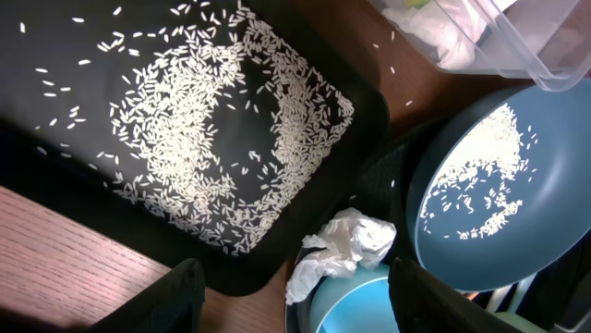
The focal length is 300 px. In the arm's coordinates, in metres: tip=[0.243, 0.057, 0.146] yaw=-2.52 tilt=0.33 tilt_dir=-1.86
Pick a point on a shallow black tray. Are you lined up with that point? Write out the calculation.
Shallow black tray: at (56, 180)
Spot straight below the gripper: (246, 162)
Offset right in the image: about -0.127 m
Offset up in the image: about -0.004 m
Image right, in the arm's axes = (cos(yaw), sin(yaw)) = (cos(-2.52), sin(-2.52)) = (-0.813, -0.582)
Image up, in the arm's axes = (-sin(yaw), cos(yaw)) = (0.582, -0.813)
Move = offset right * image right + offset up * image up = -0.127 * (-0.813, -0.582) + (-0.004) * (0.582, -0.813) = (0.101, 0.077) m
Target = tip + move = (0.243, 0.057) + (0.101, 0.077) = (0.344, 0.134) m
Length of the move = sqrt(0.101^2 + 0.077^2) = 0.127 m
Lined up (within 0.02 m)? 0.127 >= 0.02, so no
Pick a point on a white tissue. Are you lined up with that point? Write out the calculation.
White tissue: at (355, 237)
Spot straight below the gripper: (246, 162)
Offset right in the image: about 0.084 m
Offset up in the image: about -0.059 m
Image right, in the arm's axes = (cos(yaw), sin(yaw)) = (cos(-2.52), sin(-2.52)) = (-0.813, -0.582)
Image up, in the arm's axes = (-sin(yaw), cos(yaw)) = (0.582, -0.813)
Move = offset right * image right + offset up * image up = 0.084 * (-0.813, -0.582) + (-0.059) * (0.582, -0.813) = (-0.103, -0.001) m
Target = tip + move = (0.243, 0.057) + (-0.103, -0.001) = (0.140, 0.056) m
Length of the move = sqrt((-0.103)^2 + (-0.001)^2) = 0.103 m
Lined up (within 0.02 m)? 0.103 >= 0.02, so no
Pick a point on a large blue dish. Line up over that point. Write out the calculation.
Large blue dish: at (478, 264)
Spot straight below the gripper: (246, 162)
Offset right in the image: about 0.229 m
Offset up in the image: about -0.113 m
Image right, in the arm's axes = (cos(yaw), sin(yaw)) = (cos(-2.52), sin(-2.52)) = (-0.813, -0.582)
Image up, in the arm's axes = (-sin(yaw), cos(yaw)) = (0.582, -0.813)
Move = offset right * image right + offset up * image up = 0.229 * (-0.813, -0.582) + (-0.113) * (0.582, -0.813) = (-0.252, -0.041) m
Target = tip + move = (0.243, 0.057) + (-0.252, -0.041) = (-0.009, 0.016) m
Length of the move = sqrt((-0.252)^2 + (-0.041)^2) = 0.255 m
Lined up before the move (within 0.02 m)? 0.255 >= 0.02, so no
